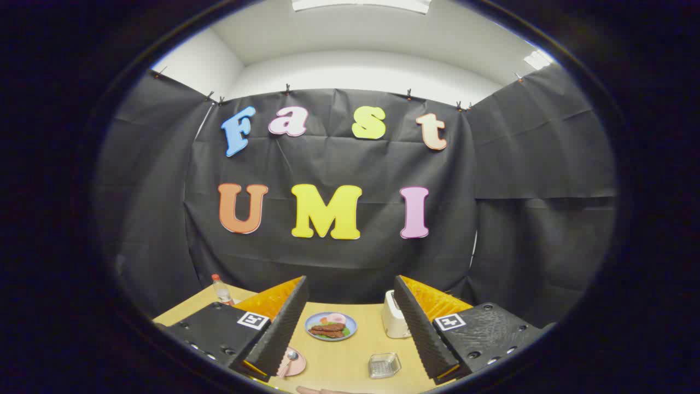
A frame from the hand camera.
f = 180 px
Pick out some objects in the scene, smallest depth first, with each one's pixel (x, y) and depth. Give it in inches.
white toaster: [395, 325]; 16.4 in
blue plate: [314, 320]; 21.4 in
orange letter U: [228, 192]; 32.0 in
yellow letter M: [341, 208]; 33.6 in
blue letter F: [239, 123]; 33.9 in
purple letter I: [414, 197]; 34.0 in

